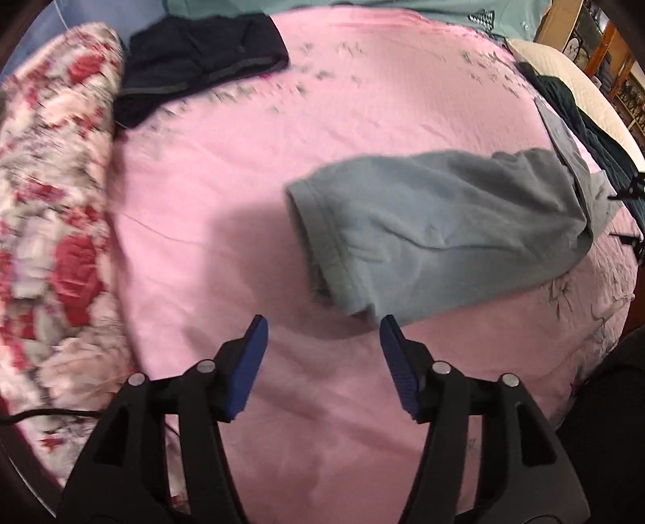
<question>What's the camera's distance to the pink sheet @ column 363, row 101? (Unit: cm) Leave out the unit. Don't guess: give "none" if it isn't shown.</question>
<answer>23.6</answer>
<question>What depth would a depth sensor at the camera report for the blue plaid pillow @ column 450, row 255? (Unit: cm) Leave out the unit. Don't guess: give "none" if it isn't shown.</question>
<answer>none</answer>
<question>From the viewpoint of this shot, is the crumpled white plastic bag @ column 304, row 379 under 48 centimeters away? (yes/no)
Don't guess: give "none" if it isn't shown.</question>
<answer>none</answer>
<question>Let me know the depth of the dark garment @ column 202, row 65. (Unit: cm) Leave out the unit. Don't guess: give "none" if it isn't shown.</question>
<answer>20.6</answer>
